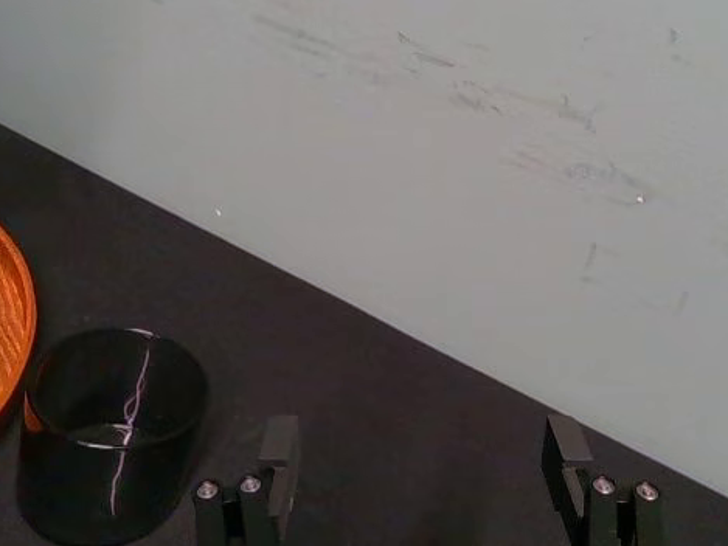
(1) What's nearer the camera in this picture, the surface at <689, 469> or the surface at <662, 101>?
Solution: surface at <662, 101>
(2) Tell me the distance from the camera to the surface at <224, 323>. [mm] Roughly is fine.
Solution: 383
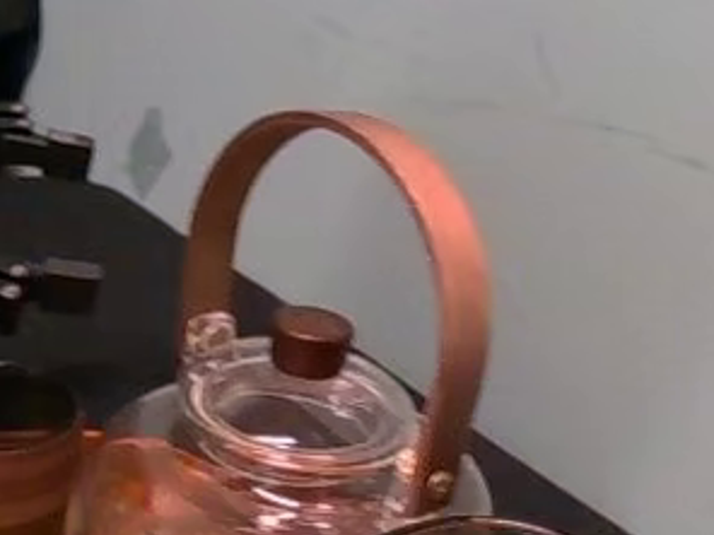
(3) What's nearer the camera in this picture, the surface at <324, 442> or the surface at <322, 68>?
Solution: surface at <324, 442>
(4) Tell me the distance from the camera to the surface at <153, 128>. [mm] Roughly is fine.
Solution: 834
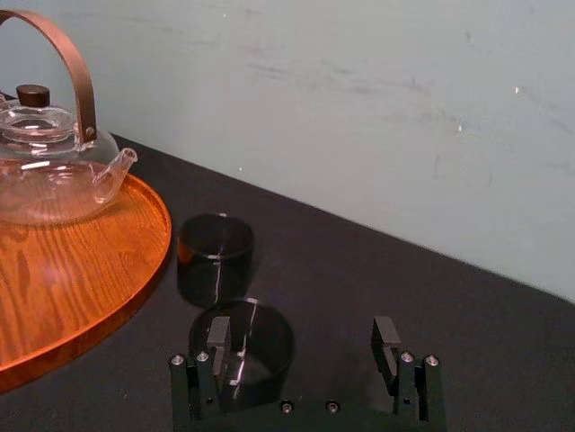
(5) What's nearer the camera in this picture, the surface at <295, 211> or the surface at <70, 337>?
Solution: surface at <70, 337>
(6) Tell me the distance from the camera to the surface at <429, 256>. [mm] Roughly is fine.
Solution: 442
